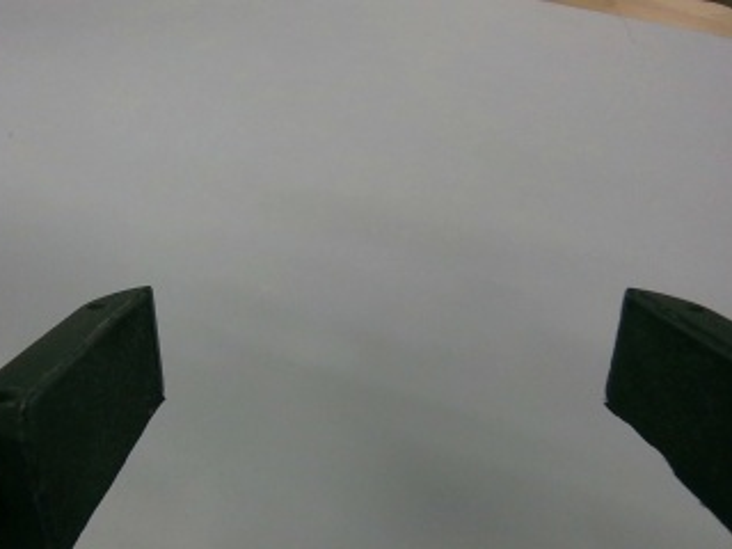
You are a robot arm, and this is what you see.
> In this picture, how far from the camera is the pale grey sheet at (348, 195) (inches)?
Roughly 7.6 in.
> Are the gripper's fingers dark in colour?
Yes, they are dark.
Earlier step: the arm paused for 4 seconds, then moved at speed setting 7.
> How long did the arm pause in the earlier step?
4 seconds
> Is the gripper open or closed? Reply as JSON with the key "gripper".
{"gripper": "open"}
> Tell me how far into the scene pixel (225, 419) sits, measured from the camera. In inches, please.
Roughly 5.5 in.
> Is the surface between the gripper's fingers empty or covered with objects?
The surface between the fingers is empty.
